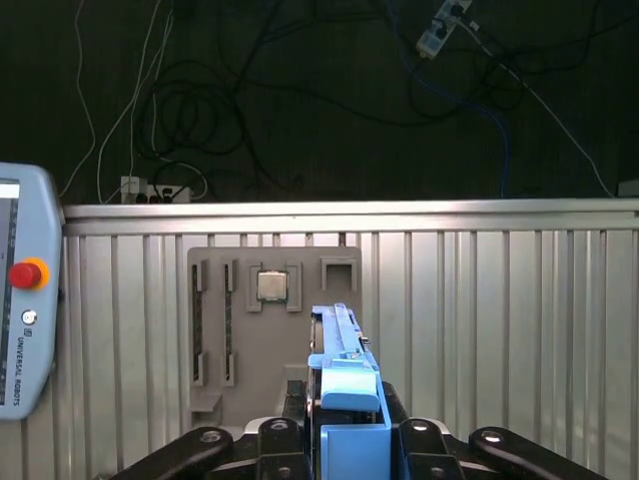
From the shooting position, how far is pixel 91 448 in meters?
0.488

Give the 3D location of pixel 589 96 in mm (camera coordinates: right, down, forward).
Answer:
(907, -481, 1322)

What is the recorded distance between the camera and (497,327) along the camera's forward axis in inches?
19.06

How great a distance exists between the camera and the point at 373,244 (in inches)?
19.06

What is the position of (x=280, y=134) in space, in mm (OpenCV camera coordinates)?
(-129, -351, 1328)

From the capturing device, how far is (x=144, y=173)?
1.336 metres

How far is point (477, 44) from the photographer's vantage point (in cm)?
131.4

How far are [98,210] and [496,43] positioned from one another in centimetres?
134.5

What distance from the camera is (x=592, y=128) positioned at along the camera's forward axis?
1.325 metres

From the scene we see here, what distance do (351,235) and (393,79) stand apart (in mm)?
1012

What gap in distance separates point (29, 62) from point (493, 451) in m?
1.744

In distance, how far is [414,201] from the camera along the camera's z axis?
1.582 ft

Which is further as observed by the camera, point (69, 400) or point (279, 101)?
point (279, 101)

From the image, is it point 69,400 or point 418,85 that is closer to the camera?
point 69,400

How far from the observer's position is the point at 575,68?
1.319 m

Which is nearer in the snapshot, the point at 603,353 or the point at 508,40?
the point at 603,353

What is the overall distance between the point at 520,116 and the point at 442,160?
0.990 feet

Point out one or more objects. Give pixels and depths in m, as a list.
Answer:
- ribbed desk [500, 330]: 0.484 m
- blue carrier [348, 400]: 0.119 m
- grey fixture plate [271, 341]: 0.474 m
